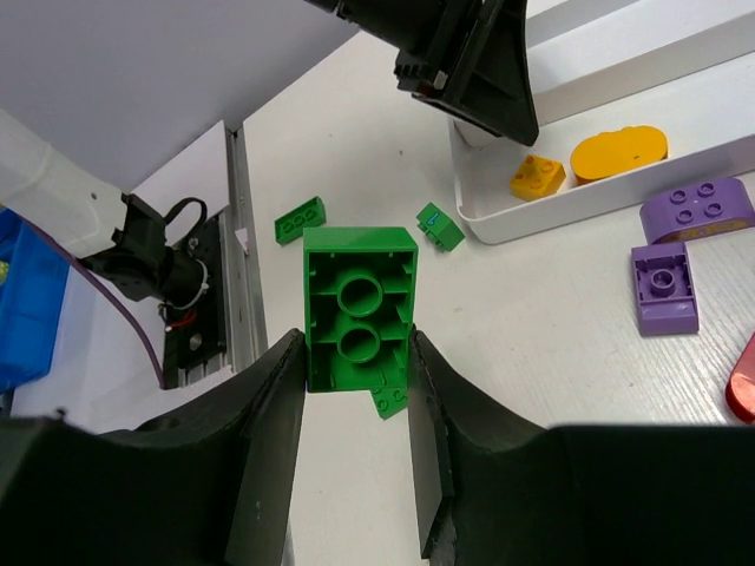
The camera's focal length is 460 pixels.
If the yellow brick at pixel <538, 177>'s image x-coordinate (increasing rightward) were mistakenly reported using the green studded plastic brick at pixel <360, 270>'s, would the value be too large or too small? Answer: Too small.
If the green studded plastic brick at pixel <360, 270> and the yellow brick at pixel <538, 177> swapped places, which one would move leftward in the picture, the yellow brick at pixel <538, 177> or the green studded plastic brick at pixel <360, 270>? Answer: The yellow brick.
